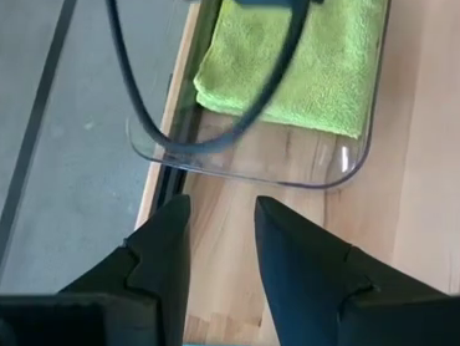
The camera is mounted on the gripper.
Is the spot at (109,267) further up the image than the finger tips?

no

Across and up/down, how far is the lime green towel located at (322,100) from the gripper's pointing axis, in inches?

3.9 inches right, 1.0 inches down

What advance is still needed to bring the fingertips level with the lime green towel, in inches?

8.8 inches

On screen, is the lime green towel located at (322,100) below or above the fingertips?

above

